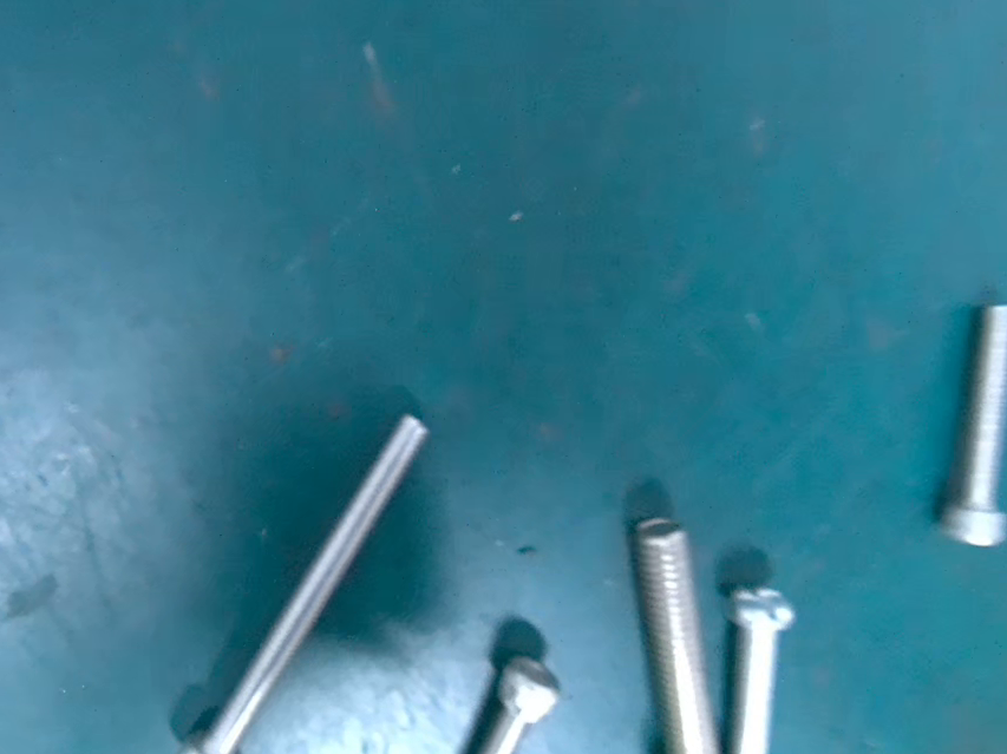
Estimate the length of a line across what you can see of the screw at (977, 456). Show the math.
True size: about 3.5 cm
Edges: (973, 544), (986, 306)
Apparent size = sqrt((986 - 973)^2 + (544 - 306)^2) = 238 px
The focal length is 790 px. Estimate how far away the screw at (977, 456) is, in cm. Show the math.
Distance from the camera = focal length * true size / apparent size = 790 * 3.5 / 238 = 11.6 cm
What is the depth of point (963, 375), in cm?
12.5
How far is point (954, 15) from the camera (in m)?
0.113
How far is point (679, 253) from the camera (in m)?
0.111
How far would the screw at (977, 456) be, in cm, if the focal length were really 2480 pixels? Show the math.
Distance from the camera = focal length * true size / apparent size = 2480 * 3.5 / 238 = 36.5 cm
